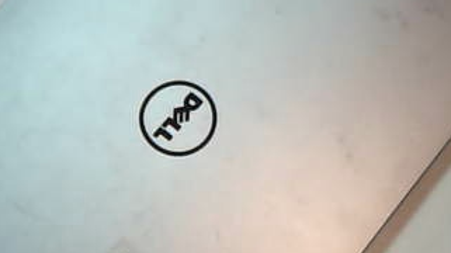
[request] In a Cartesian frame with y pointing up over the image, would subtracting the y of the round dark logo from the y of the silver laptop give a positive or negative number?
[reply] negative
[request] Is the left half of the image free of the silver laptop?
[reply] no
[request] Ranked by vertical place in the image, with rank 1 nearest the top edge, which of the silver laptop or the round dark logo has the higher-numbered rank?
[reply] the silver laptop
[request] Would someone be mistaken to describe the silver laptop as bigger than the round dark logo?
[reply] no
